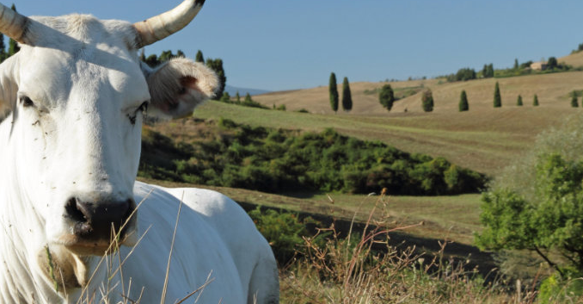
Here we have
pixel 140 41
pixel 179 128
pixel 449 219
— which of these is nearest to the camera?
pixel 140 41

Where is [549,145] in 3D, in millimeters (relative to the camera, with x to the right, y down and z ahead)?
(13638, -344, 33632)

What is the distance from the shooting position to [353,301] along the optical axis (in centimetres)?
503

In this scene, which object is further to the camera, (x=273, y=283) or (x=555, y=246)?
(x=555, y=246)

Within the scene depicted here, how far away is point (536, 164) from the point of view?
28.1 metres

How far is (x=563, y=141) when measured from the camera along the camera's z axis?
1312 inches

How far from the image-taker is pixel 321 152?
173ft

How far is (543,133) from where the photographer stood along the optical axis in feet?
113

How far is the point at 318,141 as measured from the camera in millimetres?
54597

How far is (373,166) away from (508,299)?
41.4 meters

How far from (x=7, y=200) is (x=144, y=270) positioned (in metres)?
0.71

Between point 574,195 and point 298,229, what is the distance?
13491 mm

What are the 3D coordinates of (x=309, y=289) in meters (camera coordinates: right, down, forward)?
(0.18, 1.44, 6.46)

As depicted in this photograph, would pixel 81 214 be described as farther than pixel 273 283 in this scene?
No

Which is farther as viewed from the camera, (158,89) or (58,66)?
(158,89)

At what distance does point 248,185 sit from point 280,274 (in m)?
31.9

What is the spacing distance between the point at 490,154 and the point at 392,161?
10943 millimetres

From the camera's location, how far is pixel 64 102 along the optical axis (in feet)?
8.10

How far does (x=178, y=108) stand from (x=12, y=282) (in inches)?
46.1

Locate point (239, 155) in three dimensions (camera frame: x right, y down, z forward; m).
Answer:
(-3.95, 0.27, 46.80)

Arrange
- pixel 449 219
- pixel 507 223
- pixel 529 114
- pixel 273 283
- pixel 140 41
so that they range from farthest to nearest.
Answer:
pixel 529 114, pixel 449 219, pixel 507 223, pixel 273 283, pixel 140 41

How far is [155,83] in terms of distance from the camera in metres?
3.15

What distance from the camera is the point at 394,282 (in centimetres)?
539
